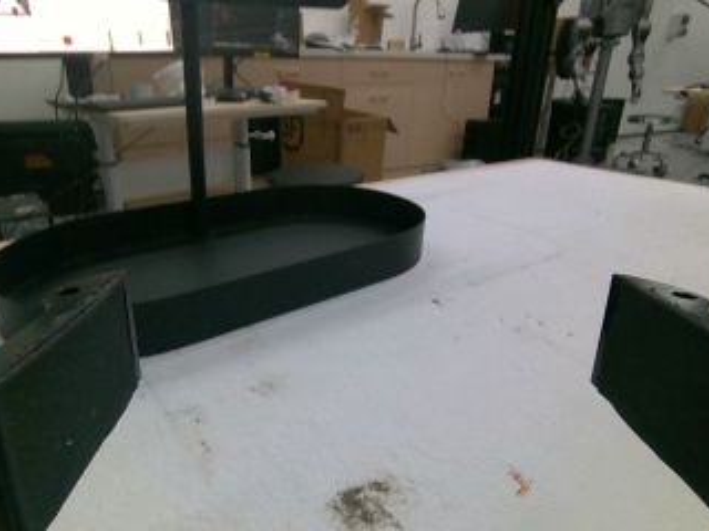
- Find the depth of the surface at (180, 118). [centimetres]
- 136.0 cm
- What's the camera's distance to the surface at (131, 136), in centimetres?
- 235.3 cm
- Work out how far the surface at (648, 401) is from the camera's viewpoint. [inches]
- 3.3 in
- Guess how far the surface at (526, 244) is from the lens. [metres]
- 0.402 m
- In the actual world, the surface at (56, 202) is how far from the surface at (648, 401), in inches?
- 114.9 in
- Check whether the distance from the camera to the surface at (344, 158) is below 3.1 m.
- yes
